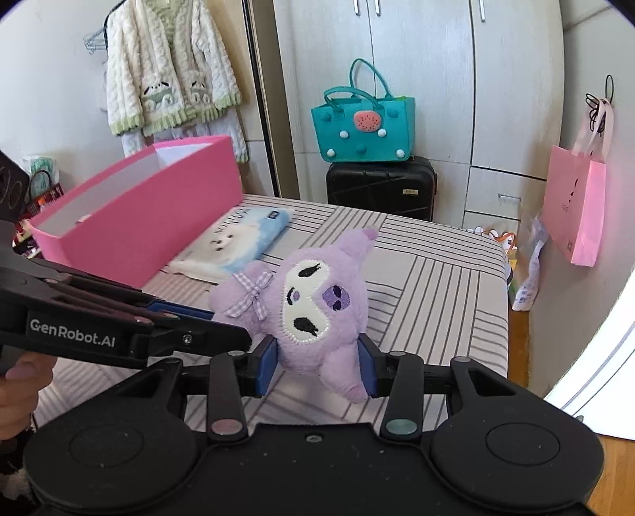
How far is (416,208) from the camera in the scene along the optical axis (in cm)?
88.5

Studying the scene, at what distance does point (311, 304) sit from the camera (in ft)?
0.48

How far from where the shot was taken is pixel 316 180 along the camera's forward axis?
119.1 centimetres

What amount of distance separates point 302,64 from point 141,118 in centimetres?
61.9

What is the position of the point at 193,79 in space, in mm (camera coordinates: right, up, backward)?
(-478, 787, -924)

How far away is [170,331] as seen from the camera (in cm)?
10.9

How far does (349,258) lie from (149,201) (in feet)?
0.83

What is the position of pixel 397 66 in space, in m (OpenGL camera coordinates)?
(0.285, 0.709, -0.789)

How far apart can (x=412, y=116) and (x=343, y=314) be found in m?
0.92

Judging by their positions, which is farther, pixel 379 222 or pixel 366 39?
pixel 366 39

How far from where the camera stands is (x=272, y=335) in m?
0.14

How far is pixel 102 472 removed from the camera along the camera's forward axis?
0.113ft

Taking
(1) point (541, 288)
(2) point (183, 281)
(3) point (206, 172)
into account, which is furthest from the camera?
(1) point (541, 288)

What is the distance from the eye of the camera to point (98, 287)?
0.463ft

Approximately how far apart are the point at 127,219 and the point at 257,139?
1170 millimetres

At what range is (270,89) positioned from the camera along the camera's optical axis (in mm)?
1136

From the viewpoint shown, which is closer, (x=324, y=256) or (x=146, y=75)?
(x=324, y=256)

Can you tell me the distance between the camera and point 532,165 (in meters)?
0.80

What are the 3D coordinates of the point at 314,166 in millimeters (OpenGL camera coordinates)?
(4, 445, -1157)

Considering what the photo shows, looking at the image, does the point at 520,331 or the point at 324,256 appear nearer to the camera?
the point at 324,256

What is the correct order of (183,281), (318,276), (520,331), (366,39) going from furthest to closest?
(520,331), (366,39), (183,281), (318,276)

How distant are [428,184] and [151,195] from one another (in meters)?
0.78

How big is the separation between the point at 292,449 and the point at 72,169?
1.72 m
